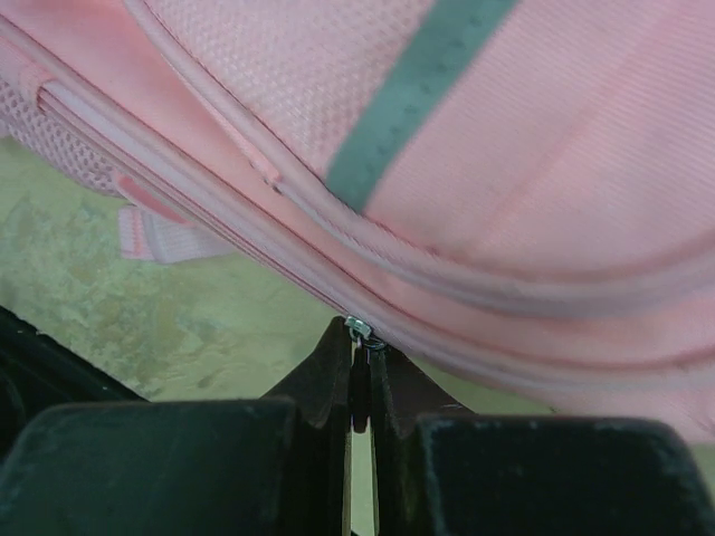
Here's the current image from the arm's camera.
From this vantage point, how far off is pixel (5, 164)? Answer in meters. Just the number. 0.233
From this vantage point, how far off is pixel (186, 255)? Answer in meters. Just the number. 0.208
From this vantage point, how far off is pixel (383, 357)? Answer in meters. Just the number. 0.104
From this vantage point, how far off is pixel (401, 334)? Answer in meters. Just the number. 0.107
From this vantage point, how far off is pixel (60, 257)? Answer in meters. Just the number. 0.233
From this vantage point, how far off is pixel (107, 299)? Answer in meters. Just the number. 0.229
